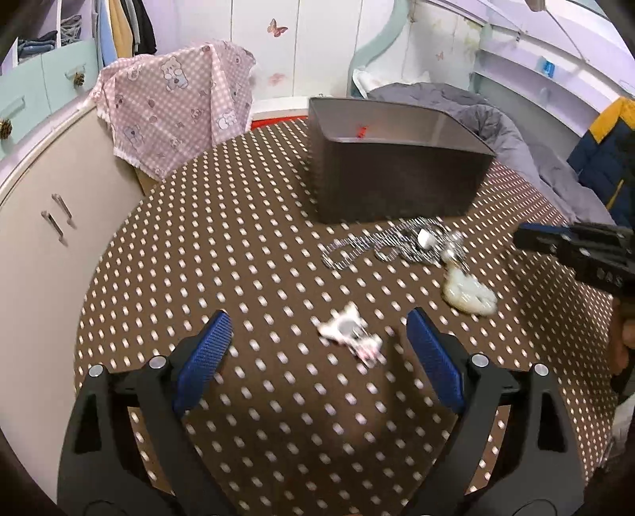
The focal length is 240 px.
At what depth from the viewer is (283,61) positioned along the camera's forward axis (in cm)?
120.3

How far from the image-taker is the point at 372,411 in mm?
98

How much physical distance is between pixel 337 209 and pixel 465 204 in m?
0.12

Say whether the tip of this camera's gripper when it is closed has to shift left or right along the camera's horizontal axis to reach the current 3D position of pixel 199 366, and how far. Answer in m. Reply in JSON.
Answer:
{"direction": "left", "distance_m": 0.045}

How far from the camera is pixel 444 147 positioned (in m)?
0.14

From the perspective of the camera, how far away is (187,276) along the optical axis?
14.3 cm

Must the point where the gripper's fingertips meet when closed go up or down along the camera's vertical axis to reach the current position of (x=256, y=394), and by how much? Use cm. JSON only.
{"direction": "down", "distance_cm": 3.8}

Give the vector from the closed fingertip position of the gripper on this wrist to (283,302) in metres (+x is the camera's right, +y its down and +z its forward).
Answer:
(-0.020, -0.002, 0.006)

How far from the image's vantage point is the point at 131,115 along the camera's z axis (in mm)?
612

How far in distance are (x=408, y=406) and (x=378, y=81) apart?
1712mm

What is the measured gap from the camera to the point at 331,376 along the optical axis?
11.0 cm

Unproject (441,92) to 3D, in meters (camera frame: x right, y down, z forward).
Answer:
(0.764, -0.959, 1.171)

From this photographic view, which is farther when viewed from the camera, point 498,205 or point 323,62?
point 323,62

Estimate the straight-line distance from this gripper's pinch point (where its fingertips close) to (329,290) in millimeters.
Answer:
17

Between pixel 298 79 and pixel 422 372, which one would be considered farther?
pixel 298 79

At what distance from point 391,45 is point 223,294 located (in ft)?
6.07

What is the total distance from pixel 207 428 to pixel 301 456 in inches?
1.84

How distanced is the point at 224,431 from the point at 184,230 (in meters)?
0.14

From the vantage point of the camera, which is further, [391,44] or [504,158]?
[391,44]

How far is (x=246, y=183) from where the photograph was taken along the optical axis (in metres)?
0.21

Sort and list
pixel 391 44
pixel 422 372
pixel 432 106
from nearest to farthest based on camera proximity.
pixel 422 372
pixel 432 106
pixel 391 44

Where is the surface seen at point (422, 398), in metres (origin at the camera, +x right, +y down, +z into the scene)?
(0.054, 0.079, 0.101)

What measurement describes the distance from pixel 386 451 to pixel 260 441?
60 mm

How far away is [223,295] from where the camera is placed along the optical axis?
137 mm

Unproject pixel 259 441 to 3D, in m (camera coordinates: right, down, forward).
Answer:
(-0.028, 0.091, 0.085)

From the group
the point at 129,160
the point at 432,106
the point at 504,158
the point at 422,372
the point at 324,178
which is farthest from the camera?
the point at 432,106

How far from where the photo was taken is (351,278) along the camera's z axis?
0.493 ft
